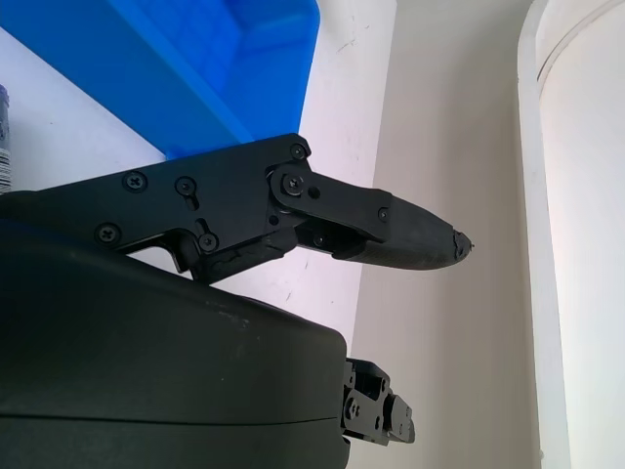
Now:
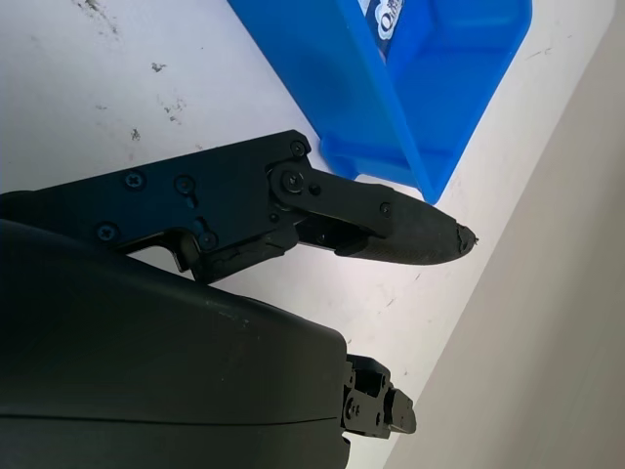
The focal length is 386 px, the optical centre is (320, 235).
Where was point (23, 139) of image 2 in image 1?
out of view
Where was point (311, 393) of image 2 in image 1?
on the gripper
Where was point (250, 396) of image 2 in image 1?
on the gripper
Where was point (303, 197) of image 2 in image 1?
on the gripper
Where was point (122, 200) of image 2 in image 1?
on the gripper
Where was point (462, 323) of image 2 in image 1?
[362, 294]
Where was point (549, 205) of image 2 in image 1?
[398, 170]
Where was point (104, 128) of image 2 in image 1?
out of view
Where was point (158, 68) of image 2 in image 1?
out of view
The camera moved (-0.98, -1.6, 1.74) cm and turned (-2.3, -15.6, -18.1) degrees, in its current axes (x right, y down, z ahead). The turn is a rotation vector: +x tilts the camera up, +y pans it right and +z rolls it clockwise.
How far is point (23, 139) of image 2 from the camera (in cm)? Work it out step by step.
In image 1: out of view, so can't triangulate
Depth ≈ 15.3 cm
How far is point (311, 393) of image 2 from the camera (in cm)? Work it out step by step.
In image 1: it moves with the camera, so can't triangulate
Depth ≈ 8.3 cm
